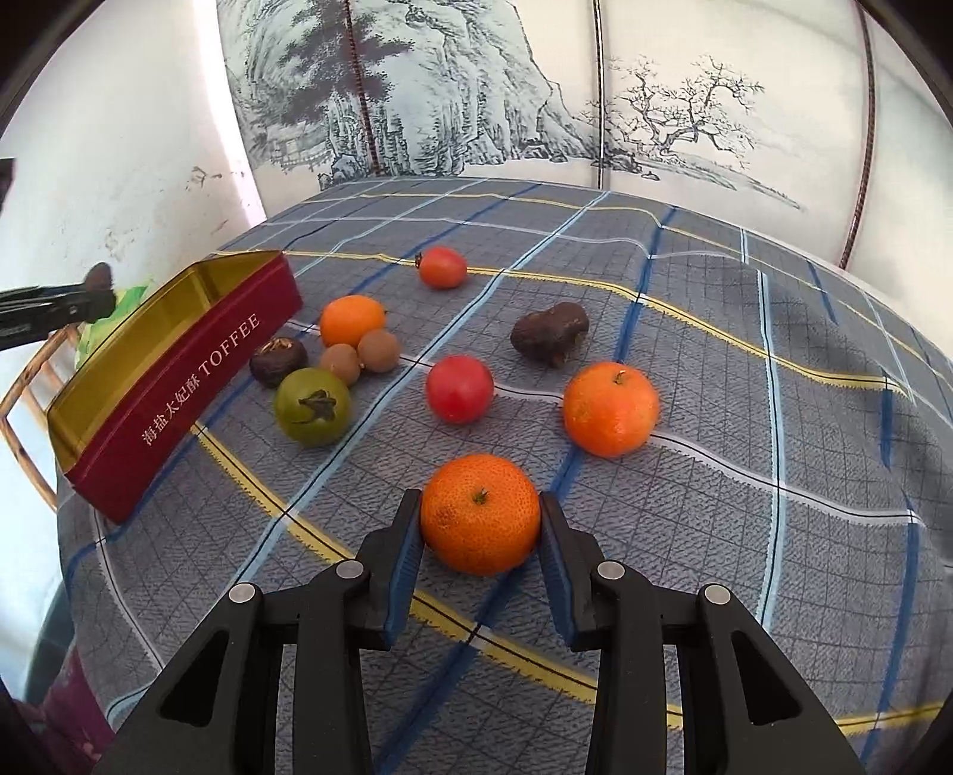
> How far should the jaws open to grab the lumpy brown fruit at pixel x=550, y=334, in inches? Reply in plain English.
The lumpy brown fruit at pixel x=550, y=334 has a width of 1.5 in.
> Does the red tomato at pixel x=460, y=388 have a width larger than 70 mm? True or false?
false
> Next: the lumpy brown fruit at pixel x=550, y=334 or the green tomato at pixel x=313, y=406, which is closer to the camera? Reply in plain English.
Between the green tomato at pixel x=313, y=406 and the lumpy brown fruit at pixel x=550, y=334, the nearer to the camera turns out to be the green tomato.
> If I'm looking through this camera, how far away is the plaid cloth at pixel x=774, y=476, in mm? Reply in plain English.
From where the picture was taken, the plaid cloth at pixel x=774, y=476 is about 132 mm away.
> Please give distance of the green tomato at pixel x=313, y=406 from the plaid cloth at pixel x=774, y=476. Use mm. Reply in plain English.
The 3D distance between the green tomato at pixel x=313, y=406 and the plaid cloth at pixel x=774, y=476 comes to 219 mm.
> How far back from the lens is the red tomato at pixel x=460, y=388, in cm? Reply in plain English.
The depth of the red tomato at pixel x=460, y=388 is 15.7 cm.
